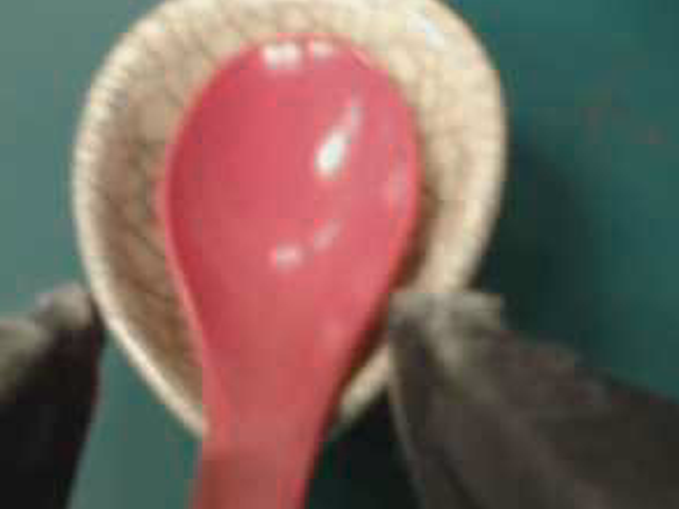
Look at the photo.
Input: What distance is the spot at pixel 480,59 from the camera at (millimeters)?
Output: I'd say 236 millimeters.
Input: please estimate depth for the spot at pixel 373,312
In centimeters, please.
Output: 21.4 centimeters or so.
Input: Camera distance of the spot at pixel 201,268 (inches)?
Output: About 8.9 inches from the camera.
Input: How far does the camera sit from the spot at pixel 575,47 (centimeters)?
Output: Roughly 27.8 centimeters.
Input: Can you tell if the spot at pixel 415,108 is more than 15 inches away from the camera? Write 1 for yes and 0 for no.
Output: 0
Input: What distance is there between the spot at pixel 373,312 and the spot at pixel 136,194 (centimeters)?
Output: That's roughly 4.7 centimeters.
